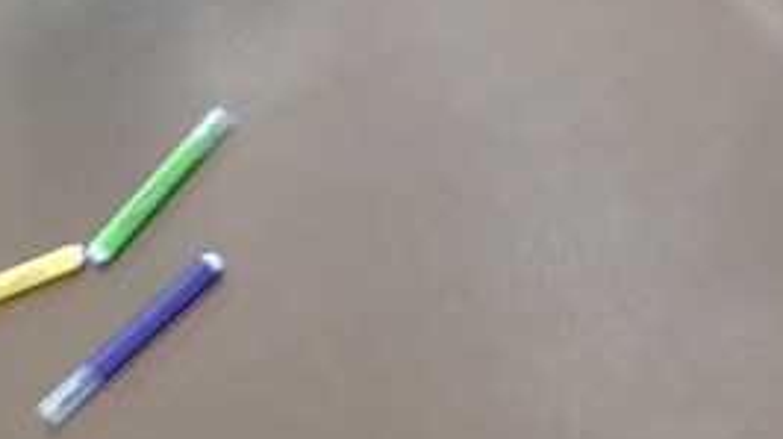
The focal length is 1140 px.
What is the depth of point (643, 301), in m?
0.58
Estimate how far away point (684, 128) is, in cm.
64.9
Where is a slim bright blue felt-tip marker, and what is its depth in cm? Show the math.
Position in the image: (207, 269)
Edges: (44, 419), (219, 257)
Size in pixels = sqrt((219 - 44)^2 + (419 - 257)^2) = 238 px
Physical size ≈ 13.5 cm
Distance from the camera = focal length * physical size / size in pixels = 1140 * 13.5 / 238 = 64.7 cm
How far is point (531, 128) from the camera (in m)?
0.69
